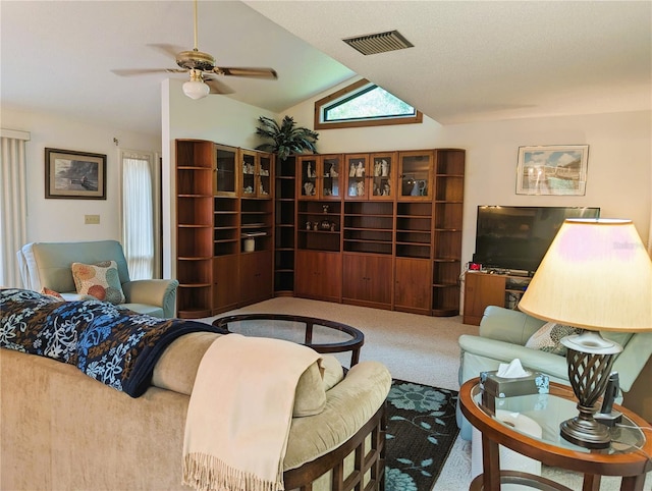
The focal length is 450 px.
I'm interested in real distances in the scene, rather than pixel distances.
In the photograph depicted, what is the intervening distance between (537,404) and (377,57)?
2.43 metres

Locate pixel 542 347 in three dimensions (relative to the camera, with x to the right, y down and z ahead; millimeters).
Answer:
(1164, 551, 2438)

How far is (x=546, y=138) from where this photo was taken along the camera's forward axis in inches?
203

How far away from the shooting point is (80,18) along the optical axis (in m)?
3.71

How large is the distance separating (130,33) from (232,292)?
10.1 ft

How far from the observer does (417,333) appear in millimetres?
4863

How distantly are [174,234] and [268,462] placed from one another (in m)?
4.33

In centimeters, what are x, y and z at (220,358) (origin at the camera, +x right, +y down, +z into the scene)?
(-31, 33, 132)

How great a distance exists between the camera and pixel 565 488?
78.2 inches

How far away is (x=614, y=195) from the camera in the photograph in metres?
4.89

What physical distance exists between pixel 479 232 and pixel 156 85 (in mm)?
4071

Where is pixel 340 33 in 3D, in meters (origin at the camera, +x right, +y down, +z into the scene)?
(0.09, -1.28, 2.73)

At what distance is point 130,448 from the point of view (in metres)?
1.46

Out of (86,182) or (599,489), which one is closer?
(599,489)

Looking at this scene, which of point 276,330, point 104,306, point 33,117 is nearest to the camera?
point 104,306

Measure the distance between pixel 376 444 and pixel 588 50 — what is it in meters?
2.80

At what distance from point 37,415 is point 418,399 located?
2.30m

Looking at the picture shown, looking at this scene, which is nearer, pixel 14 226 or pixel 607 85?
pixel 607 85

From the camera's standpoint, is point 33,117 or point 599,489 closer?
point 599,489

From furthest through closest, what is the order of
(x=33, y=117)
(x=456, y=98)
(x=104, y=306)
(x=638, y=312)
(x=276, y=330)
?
(x=33, y=117) → (x=456, y=98) → (x=276, y=330) → (x=104, y=306) → (x=638, y=312)

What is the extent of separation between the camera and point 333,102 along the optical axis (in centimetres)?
646

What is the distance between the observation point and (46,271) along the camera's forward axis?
3793mm

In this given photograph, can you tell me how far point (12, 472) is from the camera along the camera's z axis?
181cm
